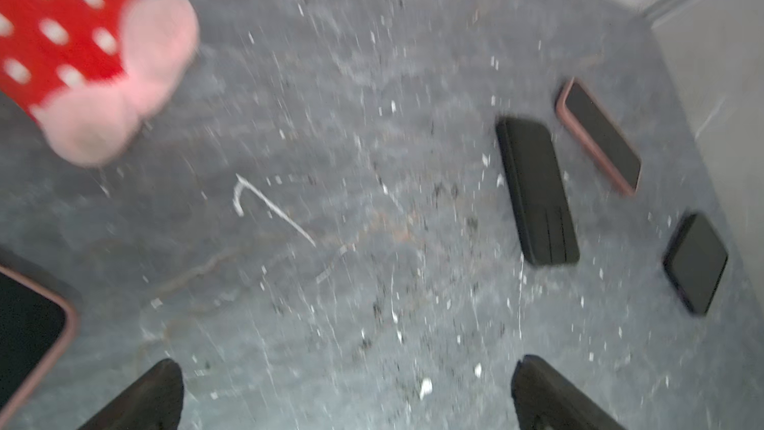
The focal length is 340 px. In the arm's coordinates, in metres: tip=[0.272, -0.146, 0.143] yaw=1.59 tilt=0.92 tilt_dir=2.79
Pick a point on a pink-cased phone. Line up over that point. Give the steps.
Pink-cased phone: pixel (67, 336)
Going straight down, the gripper lands at: (256, 353)
Offset right in the picture ≈ -0.096 m
Offset up in the picture ≈ 0.010 m
Picture right, in the arm's axes = (cos(yaw), sin(yaw)) = (cos(1.59), sin(1.59)) = (-0.019, 1.000)
Picture up, in the arm's axes = (-sin(yaw), cos(yaw)) = (-1.000, -0.019)
Move = offset right × picture right + offset up × picture up = -0.096 × (-0.019, 1.000) + 0.010 × (-1.000, -0.019) = (-0.008, -0.096) m
New position = tip + move = (0.272, -0.146) + (-0.008, -0.096) = (0.264, -0.242) m
Length of the move = √((-0.008)² + (-0.096)²) = 0.096 m
Lined up to begin with (within 0.02 m)? 0.096 ≥ 0.02, so no
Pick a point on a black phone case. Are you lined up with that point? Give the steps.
Black phone case: pixel (546, 230)
Going straight down, the gripper lands at: (256, 353)
Offset right in the picture ≈ 0.278 m
Offset up in the picture ≈ 0.098 m
Picture right, in the arm's axes = (cos(yaw), sin(yaw)) = (cos(1.59), sin(1.59)) = (-0.019, 1.000)
Picture up, in the arm's axes = (-sin(yaw), cos(yaw)) = (-1.000, -0.019)
Move = offset right × picture right + offset up × picture up = 0.278 × (-0.019, 1.000) + 0.098 × (-1.000, -0.019) = (-0.103, 0.276) m
New position = tip + move = (0.272, -0.146) + (-0.103, 0.276) = (0.169, 0.130) m
Length of the move = √((-0.103)² + 0.276²) = 0.295 m
Lined up (within 0.02 m)? 0.295 ≥ 0.02, so no
